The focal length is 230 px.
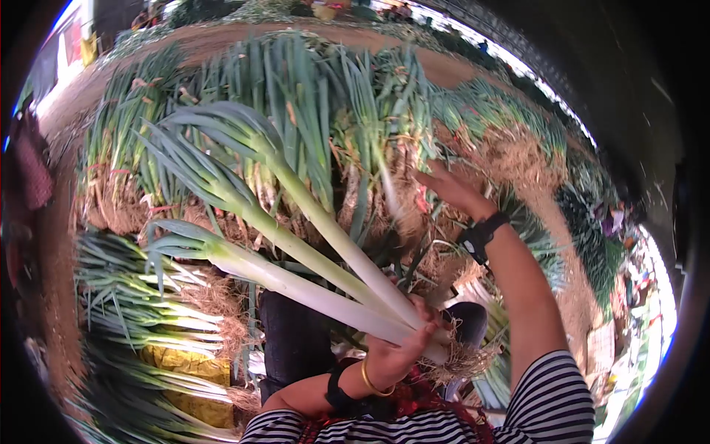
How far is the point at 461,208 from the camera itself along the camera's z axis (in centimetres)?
34.1

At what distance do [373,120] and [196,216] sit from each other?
2.355 feet

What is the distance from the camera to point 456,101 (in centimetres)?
192.2

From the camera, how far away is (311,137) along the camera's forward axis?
0.752 meters

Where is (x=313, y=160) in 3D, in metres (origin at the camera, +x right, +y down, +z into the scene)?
(-0.113, -0.196, 0.772)

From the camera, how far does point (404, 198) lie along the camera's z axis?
0.795 meters

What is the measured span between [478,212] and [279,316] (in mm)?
384

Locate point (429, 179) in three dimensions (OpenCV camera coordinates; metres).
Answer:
(0.146, -0.064, 0.374)

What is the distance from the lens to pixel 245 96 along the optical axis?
2.390 feet

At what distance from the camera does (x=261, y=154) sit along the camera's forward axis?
0.954ft

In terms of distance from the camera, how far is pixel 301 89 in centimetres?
67.6

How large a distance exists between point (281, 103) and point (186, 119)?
0.388 meters

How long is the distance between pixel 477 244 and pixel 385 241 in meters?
0.494

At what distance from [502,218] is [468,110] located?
1.981 m

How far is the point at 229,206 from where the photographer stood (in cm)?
26.4

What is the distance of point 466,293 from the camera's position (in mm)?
739

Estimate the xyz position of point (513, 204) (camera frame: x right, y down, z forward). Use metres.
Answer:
(1.333, -0.092, 1.448)
